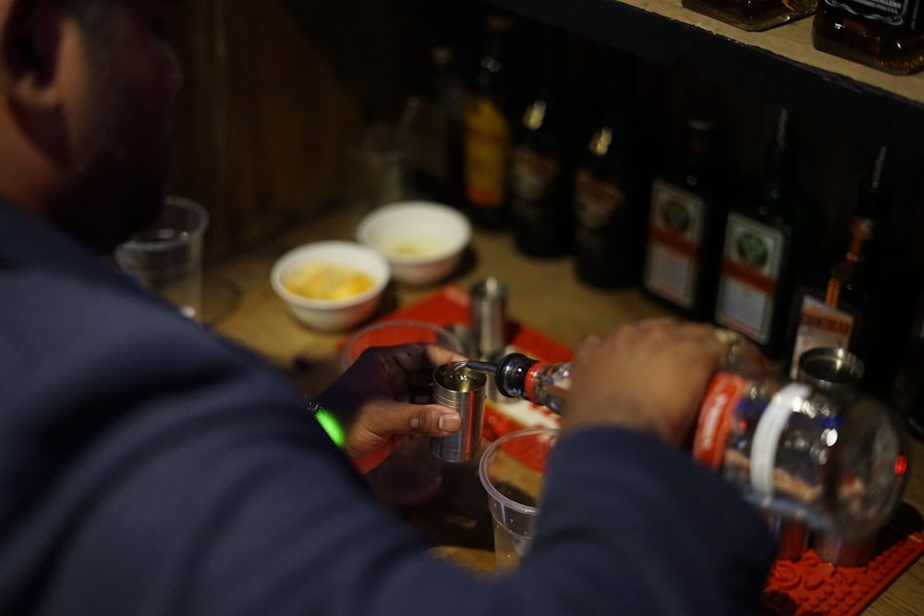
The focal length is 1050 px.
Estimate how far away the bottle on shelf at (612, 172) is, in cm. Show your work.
Edges: (618, 56), (617, 289)
Actual size ≈ 28.8 cm
Size in the image = √((618 - 617)² + (289 - 56)²) = 233 px
Distance from the camera = focal length × actual size / size in the image = 1050 × 28.8 / 233 = 129.8 cm
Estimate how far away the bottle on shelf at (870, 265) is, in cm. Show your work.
Edges: (882, 147), (885, 393)
Actual size ≈ 25.4 cm
Size in the image = √((885 - 882)² + (393 - 147)²) = 246 px
Distance from the camera = focal length × actual size / size in the image = 1050 × 25.4 / 246 = 108.4 cm
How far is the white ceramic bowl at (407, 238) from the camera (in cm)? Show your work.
Edges: (355, 235), (472, 235)
Actual size ≈ 16.5 cm
Size in the image = 472 - 355 = 117 px
Distance from the camera = focal length × actual size / size in the image = 1050 × 16.5 / 117 = 148.1 cm
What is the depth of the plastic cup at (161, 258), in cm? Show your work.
Edges: (186, 198), (186, 316)
Actual size ≈ 14.8 cm
Size in the image = 316 - 198 = 118 px
Distance from the camera = focal length × actual size / size in the image = 1050 × 14.8 / 118 = 131.7 cm
